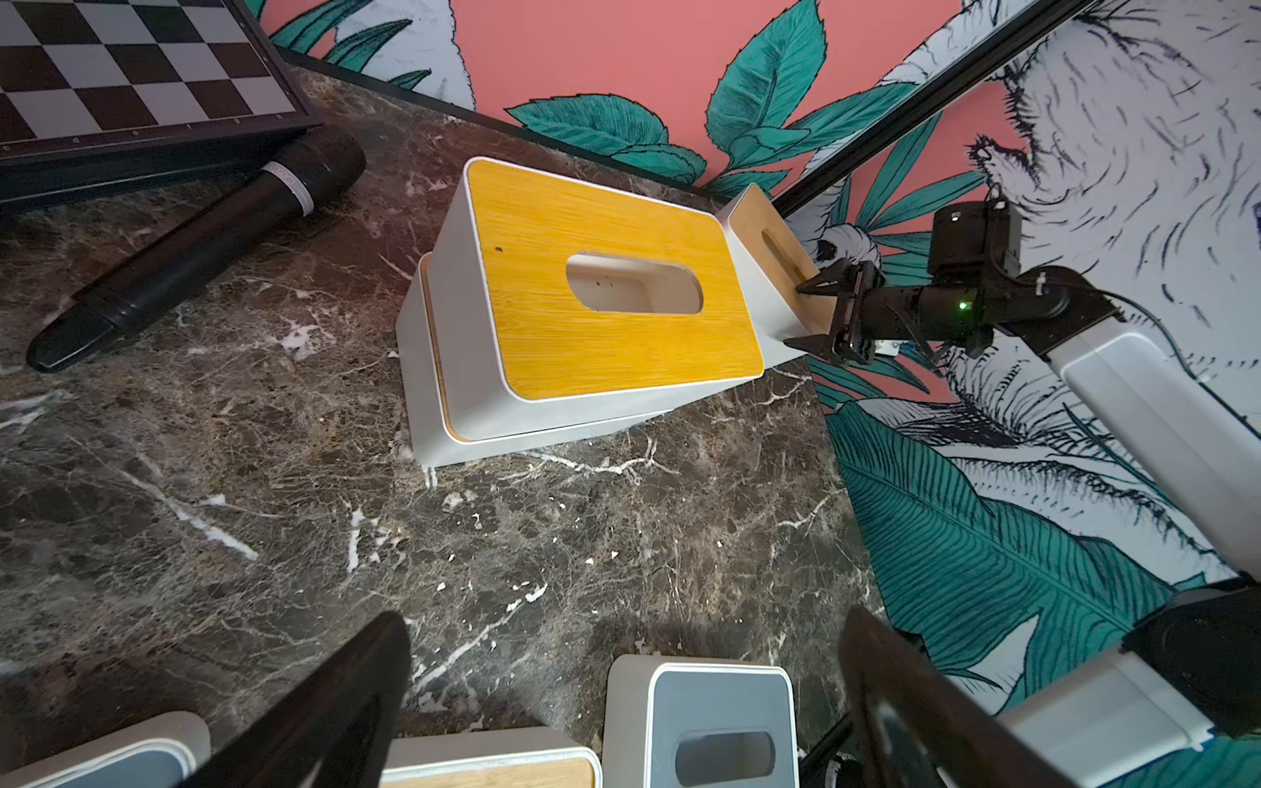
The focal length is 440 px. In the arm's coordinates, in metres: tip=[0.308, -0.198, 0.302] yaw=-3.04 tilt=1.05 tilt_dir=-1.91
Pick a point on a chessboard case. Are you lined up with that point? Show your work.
Chessboard case: pixel (146, 91)
Where the gripper would land if it went straight down: (372, 613)
Gap right in the image: about -0.201 m
Gap up in the image: about 0.289 m
Image right, in the arm's axes = (cos(yaw), sin(yaw)) = (cos(-3.04), sin(-3.04)) = (-0.995, -0.101)
Image up, in the arm's axes = (-sin(yaw), cos(yaw)) = (0.101, -0.995)
Move = gap right * image right + gap up * image up = -0.201 * (-0.995, -0.101) + 0.289 * (0.101, -0.995) = (0.229, -0.267) m
Target = tip + move = (0.308, -0.198) + (0.229, -0.267) = (0.537, -0.465) m
Distance to move = sqrt(0.229^2 + (-0.267)^2) = 0.352 m
Lined up (within 0.02 m)? 0.352 >= 0.02, so no
